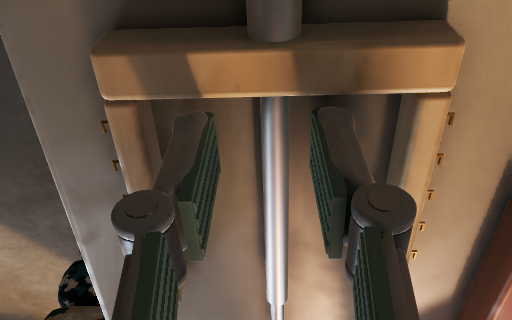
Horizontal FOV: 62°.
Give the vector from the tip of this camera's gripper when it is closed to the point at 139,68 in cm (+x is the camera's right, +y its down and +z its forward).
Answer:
(-3.7, -2.9, -0.9)

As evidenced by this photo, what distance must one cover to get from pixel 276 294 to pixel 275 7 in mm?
130

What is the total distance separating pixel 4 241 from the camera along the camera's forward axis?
4.672ft

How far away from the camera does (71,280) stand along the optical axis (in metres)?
0.971

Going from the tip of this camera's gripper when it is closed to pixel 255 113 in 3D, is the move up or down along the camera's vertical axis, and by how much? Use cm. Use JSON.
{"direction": "up", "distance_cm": 1.9}

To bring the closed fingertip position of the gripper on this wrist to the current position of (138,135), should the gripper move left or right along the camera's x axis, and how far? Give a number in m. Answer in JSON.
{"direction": "left", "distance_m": 0.041}

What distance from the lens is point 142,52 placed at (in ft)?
0.408

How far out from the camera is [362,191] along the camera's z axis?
10.4 cm

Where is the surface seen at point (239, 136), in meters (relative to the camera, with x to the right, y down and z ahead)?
(-0.006, -0.009, 0.162)

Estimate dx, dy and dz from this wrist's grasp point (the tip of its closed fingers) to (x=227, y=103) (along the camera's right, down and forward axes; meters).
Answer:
(-0.013, -0.022, 0.018)

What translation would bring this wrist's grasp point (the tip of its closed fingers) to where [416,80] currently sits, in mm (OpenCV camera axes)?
(45, -25, -8)

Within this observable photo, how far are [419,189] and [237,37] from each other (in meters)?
0.083

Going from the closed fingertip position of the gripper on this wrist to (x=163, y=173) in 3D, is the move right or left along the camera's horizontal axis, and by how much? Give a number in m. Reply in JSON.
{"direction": "left", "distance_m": 0.028}

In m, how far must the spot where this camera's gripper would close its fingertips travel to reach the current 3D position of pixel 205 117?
0.024

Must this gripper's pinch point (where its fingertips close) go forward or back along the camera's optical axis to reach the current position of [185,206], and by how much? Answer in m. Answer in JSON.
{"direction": "back", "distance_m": 0.028}

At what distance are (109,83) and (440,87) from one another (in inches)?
3.94

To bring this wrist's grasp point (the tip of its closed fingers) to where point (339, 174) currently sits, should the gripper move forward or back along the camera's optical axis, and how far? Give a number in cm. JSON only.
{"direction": "back", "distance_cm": 2.5}

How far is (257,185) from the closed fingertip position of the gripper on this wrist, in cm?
4.1

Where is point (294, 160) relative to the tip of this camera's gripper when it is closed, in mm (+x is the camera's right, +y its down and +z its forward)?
(13, -2, 32)

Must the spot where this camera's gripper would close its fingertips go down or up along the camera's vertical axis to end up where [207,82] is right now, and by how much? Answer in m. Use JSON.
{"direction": "up", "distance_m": 0.025}
